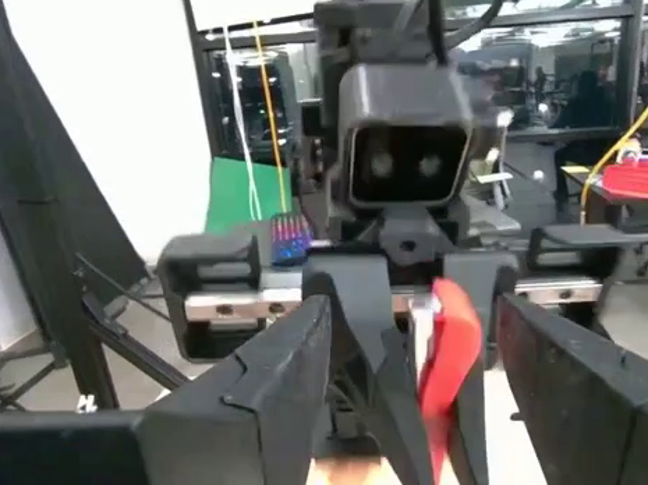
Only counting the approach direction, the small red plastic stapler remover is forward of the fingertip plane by 10 mm.
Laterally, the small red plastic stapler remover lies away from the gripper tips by 11 mm to the right.
